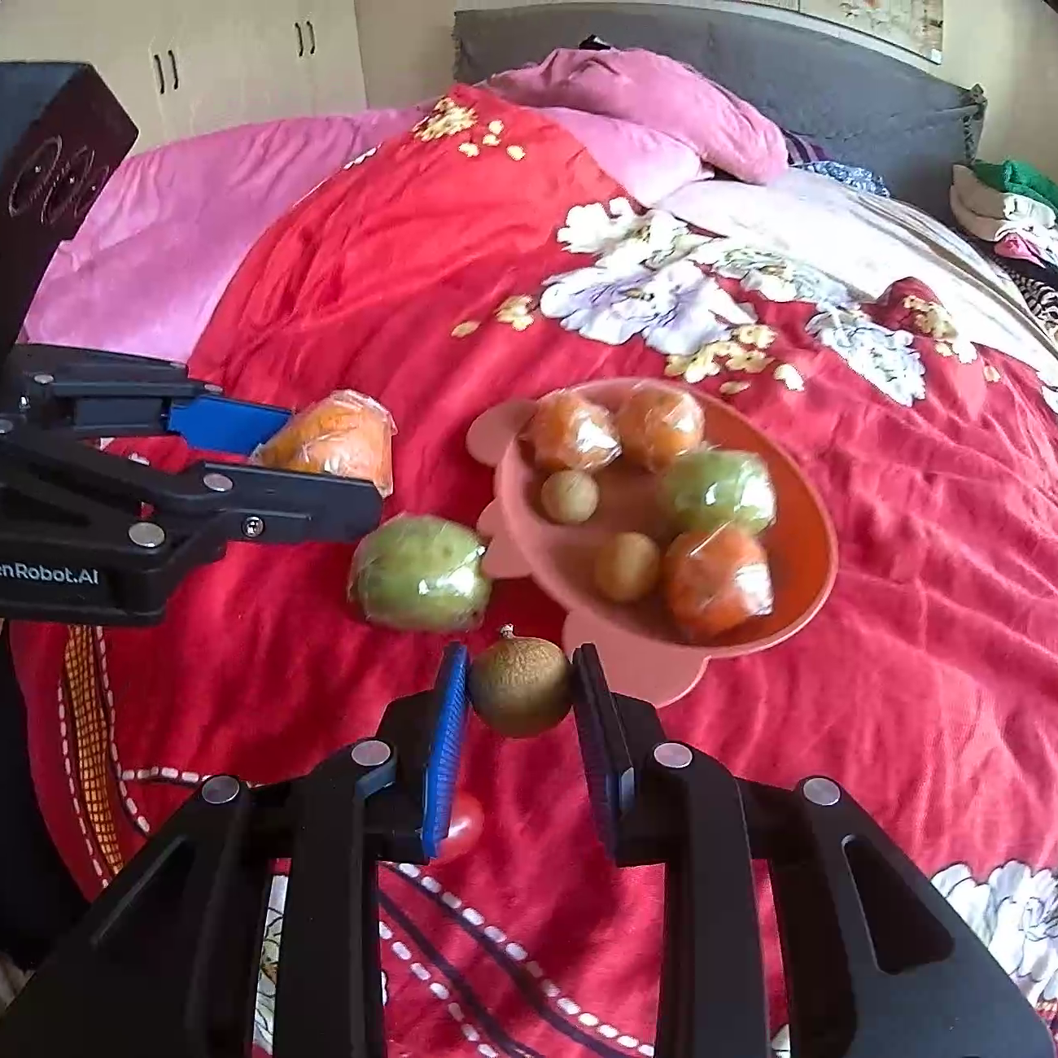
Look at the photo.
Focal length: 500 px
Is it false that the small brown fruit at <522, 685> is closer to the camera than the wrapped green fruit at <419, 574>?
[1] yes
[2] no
[2]
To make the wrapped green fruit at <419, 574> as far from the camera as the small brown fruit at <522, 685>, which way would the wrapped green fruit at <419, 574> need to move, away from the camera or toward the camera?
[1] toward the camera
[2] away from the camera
[1]
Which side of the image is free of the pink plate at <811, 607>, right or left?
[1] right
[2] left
[2]
